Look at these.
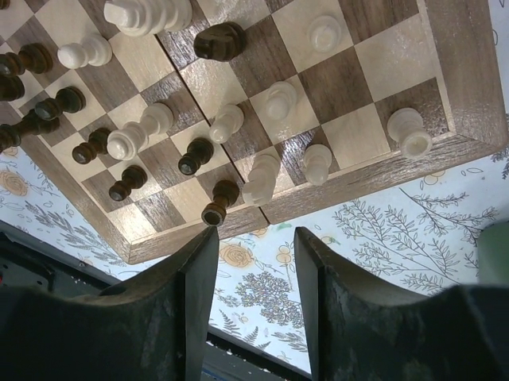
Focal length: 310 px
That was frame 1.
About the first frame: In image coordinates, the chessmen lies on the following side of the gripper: left.
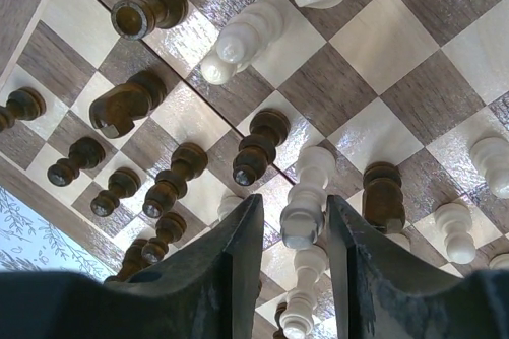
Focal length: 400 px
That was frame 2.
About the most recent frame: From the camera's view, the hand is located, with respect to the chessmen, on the right.
